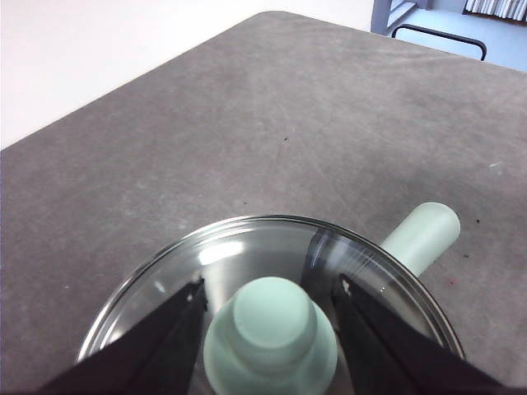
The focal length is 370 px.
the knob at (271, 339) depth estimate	12 centimeters.
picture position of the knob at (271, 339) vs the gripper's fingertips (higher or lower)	Lower.
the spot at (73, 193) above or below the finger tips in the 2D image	Above.
